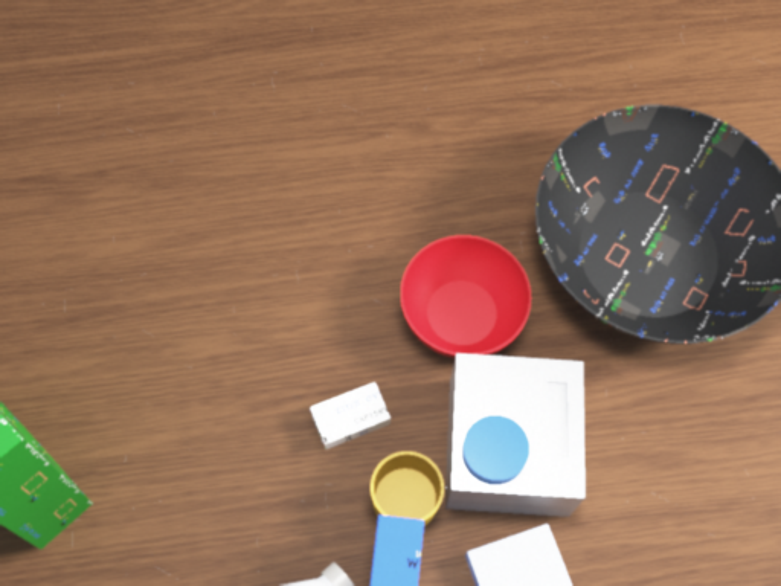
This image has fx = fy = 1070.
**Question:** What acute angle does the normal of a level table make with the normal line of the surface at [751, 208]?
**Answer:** 52°

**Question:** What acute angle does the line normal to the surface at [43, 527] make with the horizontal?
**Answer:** 0°

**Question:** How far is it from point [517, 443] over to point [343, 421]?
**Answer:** 15.9cm

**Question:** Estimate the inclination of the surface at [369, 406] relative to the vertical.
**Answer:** 90°

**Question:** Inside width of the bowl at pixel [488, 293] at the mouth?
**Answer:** 11.1cm

